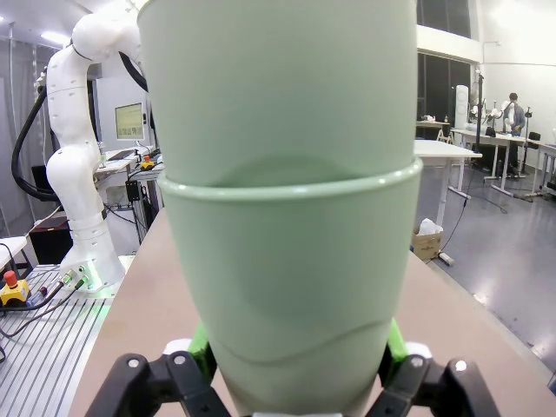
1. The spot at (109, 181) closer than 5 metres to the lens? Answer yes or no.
Yes
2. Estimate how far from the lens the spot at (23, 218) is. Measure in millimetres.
About 3097 millimetres
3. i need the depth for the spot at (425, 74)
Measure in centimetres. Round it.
About 529 centimetres
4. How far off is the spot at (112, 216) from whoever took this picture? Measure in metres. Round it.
About 2.29 metres
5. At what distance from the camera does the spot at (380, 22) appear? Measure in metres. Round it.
About 0.05 metres
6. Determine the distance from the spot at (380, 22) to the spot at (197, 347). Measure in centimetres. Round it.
About 10 centimetres
